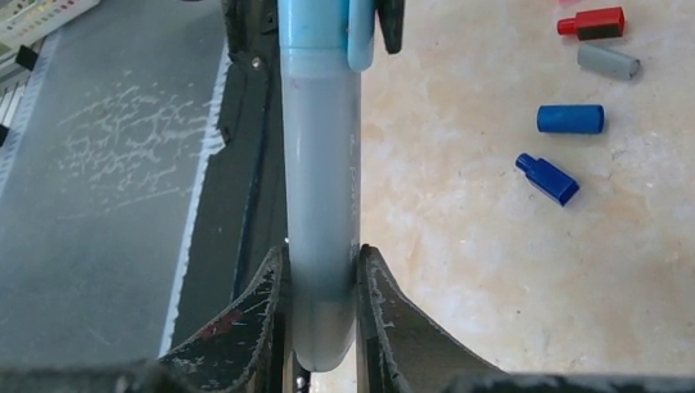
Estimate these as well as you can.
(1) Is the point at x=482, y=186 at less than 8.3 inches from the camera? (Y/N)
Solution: N.
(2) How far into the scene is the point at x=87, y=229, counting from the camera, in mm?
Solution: Depth: 510 millimeters.
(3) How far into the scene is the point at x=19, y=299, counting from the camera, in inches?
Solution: The point at x=19, y=299 sits about 20.8 inches away.
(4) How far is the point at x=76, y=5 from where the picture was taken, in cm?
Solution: About 70.5 centimeters from the camera.
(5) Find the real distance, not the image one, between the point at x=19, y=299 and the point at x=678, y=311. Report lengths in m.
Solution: Roughly 0.544 meters in a straight line.
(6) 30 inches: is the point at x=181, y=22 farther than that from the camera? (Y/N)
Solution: N.
